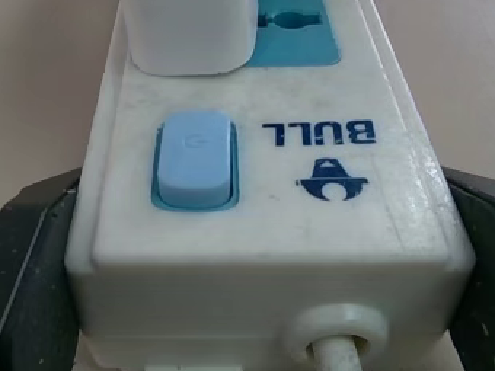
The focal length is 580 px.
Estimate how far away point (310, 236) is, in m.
0.08
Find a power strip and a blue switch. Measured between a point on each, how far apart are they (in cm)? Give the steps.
Power strip: at (335, 236), depth ≈ 8.0 cm
Blue switch: at (195, 138), depth ≈ 9.1 cm
Offset in the image plane ≈ 2.4 cm
Depth offset = 9.1 − 8.0 = 1.1 cm
Total distance = √(offset in the image plane² + depth offset²) = √(2.4² + 1.1²) = 2.6 cm
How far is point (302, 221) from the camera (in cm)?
8.3
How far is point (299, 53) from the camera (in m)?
0.11
